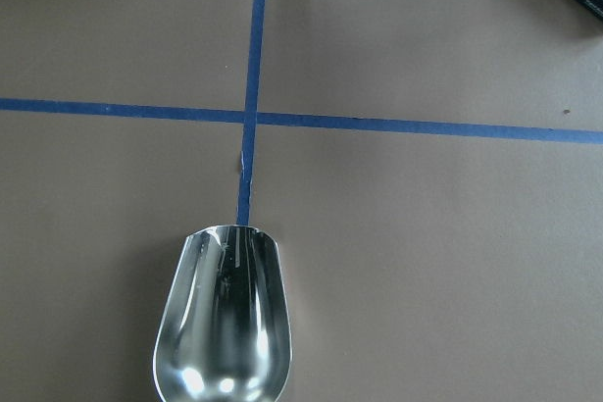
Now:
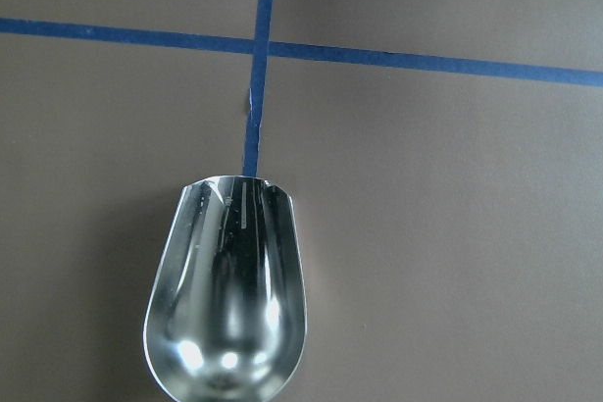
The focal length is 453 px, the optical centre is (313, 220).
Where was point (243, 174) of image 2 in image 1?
[237, 223]
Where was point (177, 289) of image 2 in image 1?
[182, 324]
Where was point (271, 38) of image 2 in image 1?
[258, 110]
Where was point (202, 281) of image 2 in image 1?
[202, 317]
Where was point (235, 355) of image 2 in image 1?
[232, 381]
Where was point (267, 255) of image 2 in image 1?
[257, 292]
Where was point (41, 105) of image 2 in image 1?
[68, 170]
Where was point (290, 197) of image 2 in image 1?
[276, 242]
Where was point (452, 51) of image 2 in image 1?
[411, 115]
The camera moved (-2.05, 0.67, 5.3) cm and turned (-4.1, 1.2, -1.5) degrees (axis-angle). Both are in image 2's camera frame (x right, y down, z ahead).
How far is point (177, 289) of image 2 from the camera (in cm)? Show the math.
Same point in image 1: (182, 324)
Lens distortion: small
Without the rotation = (182, 324) rotated by (4.1, -1.2, 1.5) degrees = (171, 287)
Disparity in x = 171 - 177 = -6 px, too small to triangulate
Depth by eye ≈ 28.8 cm
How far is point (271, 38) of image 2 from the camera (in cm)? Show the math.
Same point in image 1: (258, 110)
Lens distortion: small
Without the rotation = (258, 110) rotated by (4.1, -1.2, 1.5) degrees = (251, 73)
Disparity in y = 73 - 38 = 35 px
Pixels from centre = 73 - 220 = -147 px
Depth = (focal length * move down - pixels from centre * move ahead) / disparity = (453 * 0.67 - (-147) * 5.3) / 35 = (303.51 - (-779.1)) / 35 = 1082.61 / 35 = 30.9 cm
